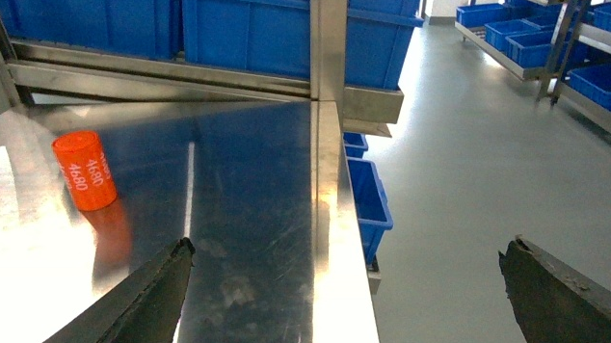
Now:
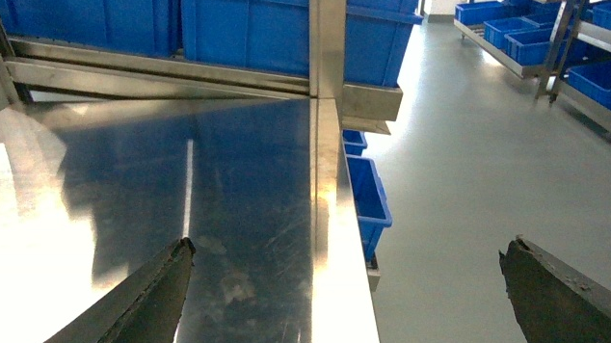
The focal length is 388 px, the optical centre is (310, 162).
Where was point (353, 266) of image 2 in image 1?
[354, 269]
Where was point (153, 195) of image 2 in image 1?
[154, 197]
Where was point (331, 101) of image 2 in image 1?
[331, 104]
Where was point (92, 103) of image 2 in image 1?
[93, 106]
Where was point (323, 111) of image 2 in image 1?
[324, 113]
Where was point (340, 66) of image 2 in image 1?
[341, 69]
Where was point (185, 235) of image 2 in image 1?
[185, 236]
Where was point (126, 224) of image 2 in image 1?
[127, 227]
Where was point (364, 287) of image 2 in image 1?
[365, 290]
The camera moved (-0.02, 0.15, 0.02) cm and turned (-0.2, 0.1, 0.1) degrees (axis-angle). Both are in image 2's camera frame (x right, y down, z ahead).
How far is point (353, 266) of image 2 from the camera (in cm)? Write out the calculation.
Match in image 1: (354, 269)
Lens distortion: small
Without the rotation = (354, 269) rotated by (0.2, -0.1, -0.1) degrees = (353, 267)
Parallax in y = 267 - 266 = 1 px, too small to triangulate
Depth ≈ 37.9 cm
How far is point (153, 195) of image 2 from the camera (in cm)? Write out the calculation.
Match in image 1: (154, 197)
Lens distortion: small
Without the rotation = (154, 197) rotated by (0.2, -0.1, -0.1) degrees = (153, 196)
Parallax in y = 196 - 195 = 1 px, too small to triangulate
Depth ≈ 48.0 cm
